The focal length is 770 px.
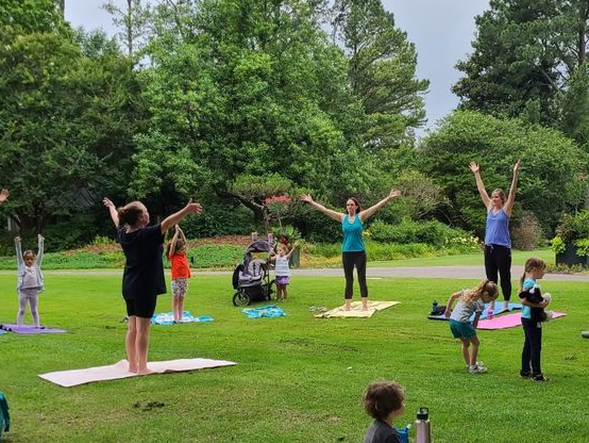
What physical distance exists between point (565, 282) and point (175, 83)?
76.8ft

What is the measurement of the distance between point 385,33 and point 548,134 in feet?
56.2

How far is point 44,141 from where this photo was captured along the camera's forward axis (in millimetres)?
38577

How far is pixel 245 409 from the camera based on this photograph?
23.7 feet

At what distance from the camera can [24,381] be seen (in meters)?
8.91

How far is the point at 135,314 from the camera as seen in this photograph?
9.00 meters

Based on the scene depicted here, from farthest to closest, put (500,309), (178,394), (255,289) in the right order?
(255,289)
(500,309)
(178,394)

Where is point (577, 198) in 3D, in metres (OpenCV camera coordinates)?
(17.28, -1.47, 45.29)

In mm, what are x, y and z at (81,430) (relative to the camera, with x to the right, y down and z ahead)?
(-1777, 1780, 6763)

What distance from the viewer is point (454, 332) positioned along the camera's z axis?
8541 millimetres

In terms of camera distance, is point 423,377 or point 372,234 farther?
point 372,234

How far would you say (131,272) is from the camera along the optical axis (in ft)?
28.8

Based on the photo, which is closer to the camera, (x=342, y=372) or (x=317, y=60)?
(x=342, y=372)

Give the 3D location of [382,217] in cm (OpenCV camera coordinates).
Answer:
(492, -20, 4284)

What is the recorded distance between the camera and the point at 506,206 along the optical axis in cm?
1237

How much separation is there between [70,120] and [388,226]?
16.2 meters

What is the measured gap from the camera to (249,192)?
3619 centimetres

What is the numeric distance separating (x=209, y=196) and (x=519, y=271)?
58.2 feet

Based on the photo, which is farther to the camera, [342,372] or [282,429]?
[342,372]

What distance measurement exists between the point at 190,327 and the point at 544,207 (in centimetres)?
3637

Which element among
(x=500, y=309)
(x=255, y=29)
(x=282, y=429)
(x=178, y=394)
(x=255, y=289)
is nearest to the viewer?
(x=282, y=429)

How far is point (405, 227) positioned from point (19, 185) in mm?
18562

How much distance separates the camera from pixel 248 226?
3934cm
